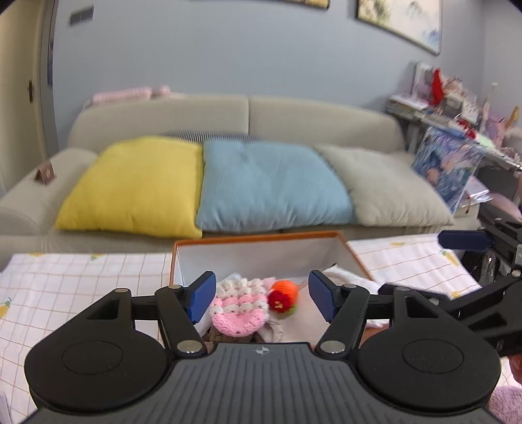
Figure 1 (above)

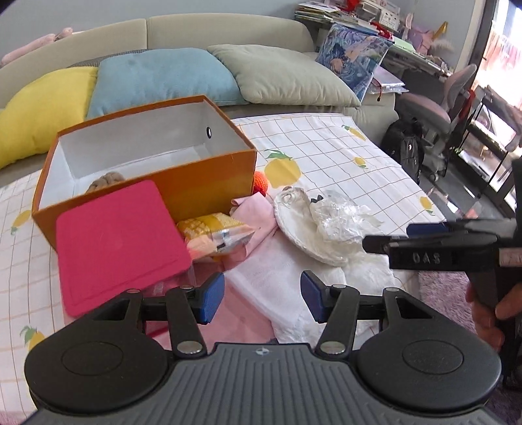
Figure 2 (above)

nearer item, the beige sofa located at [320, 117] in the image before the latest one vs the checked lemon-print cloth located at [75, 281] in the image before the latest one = the checked lemon-print cloth
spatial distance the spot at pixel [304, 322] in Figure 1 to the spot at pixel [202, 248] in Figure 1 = 20.0 cm
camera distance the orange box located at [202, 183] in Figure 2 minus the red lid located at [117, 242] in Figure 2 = 10.6 cm
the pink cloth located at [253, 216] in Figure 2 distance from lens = 31.3 cm
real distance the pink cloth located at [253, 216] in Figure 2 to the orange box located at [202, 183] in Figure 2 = 7.7 cm
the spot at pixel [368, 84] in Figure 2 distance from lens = 79.4 cm
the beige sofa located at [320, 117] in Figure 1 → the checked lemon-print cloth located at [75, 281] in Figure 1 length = 123.2 cm
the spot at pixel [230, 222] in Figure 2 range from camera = 25.8 cm
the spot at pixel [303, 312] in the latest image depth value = 25.7 cm
